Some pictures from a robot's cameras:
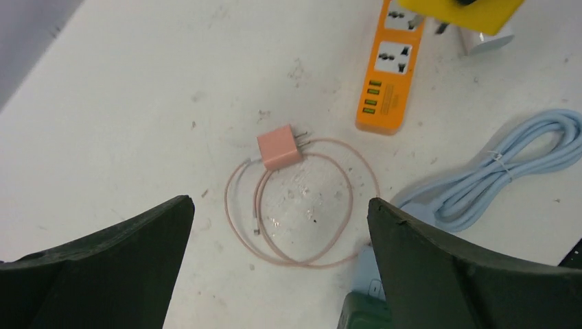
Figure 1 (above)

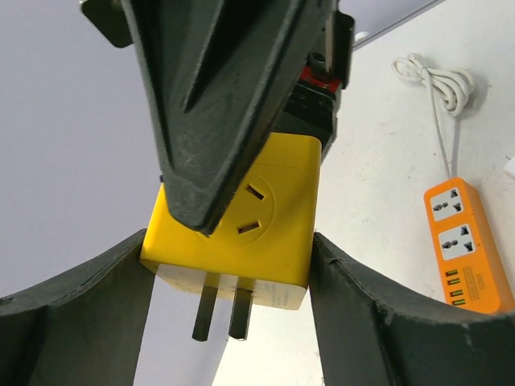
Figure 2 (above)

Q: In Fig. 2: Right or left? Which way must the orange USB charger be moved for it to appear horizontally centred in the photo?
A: Left
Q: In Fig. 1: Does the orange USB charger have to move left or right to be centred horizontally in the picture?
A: Left
